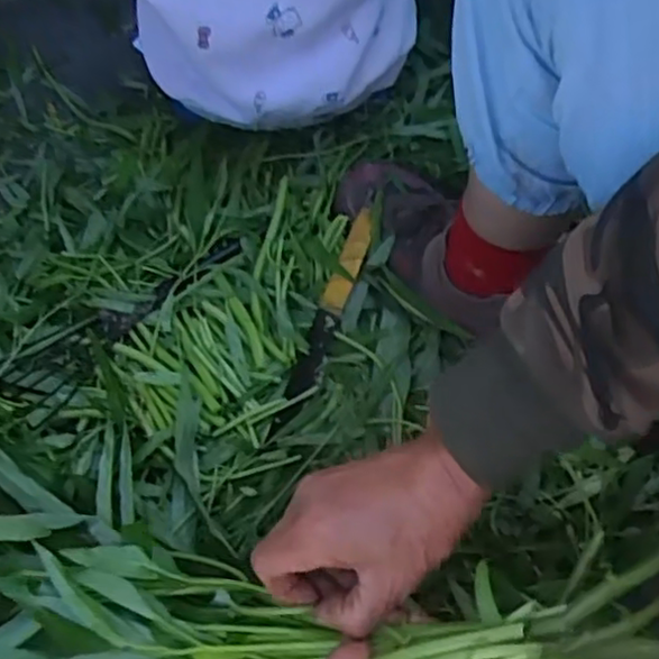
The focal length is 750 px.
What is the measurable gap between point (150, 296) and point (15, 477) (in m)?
0.190

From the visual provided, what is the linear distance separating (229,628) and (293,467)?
185mm

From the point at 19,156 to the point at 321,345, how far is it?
0.410 meters

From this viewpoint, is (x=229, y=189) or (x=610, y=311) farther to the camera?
(x=229, y=189)

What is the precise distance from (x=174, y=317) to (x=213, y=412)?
0.099 metres

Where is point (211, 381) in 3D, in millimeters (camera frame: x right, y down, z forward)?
(-100, 44, 635)

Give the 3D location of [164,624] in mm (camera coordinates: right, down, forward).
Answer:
(-100, 179, 453)

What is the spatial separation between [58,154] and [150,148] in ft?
0.355

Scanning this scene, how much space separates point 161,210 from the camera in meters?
0.749

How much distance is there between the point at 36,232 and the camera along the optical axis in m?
0.749

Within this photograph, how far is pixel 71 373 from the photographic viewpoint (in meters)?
0.662

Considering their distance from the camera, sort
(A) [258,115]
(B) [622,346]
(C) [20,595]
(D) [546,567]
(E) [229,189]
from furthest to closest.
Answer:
(E) [229,189] → (A) [258,115] → (D) [546,567] → (C) [20,595] → (B) [622,346]

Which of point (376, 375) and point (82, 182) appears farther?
point (82, 182)

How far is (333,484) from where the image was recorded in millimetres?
385

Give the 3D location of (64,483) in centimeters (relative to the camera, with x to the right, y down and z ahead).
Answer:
(-21.5, 12.5, 60.4)

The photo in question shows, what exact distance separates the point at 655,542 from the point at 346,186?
408 millimetres

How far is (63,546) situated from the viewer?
49.6cm

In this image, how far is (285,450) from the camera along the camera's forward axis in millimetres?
605

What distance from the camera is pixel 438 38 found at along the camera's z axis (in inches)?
33.76

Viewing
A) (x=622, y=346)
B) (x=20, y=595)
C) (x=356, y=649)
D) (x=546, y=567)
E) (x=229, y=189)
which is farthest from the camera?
(x=229, y=189)

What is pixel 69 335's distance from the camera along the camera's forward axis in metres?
0.671

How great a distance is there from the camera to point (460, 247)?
58.1 centimetres

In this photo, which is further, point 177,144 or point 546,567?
point 177,144
